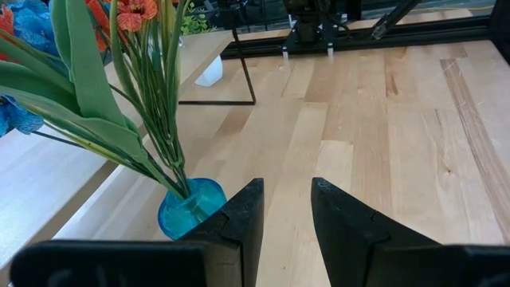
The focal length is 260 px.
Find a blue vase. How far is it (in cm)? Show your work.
Location: (187, 206)
Endpoints: (159, 225), (217, 183)
Size in the image = √((217 - 159)² + (225 - 183)²) = 72 px
Actual size ≈ 7.2 cm
Distance from the camera = focal length · actual size / size in the image = 260 · 7.2 / 72 = 26.0 cm
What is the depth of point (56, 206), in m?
0.197
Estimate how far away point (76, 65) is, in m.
0.144
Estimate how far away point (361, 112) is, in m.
0.429
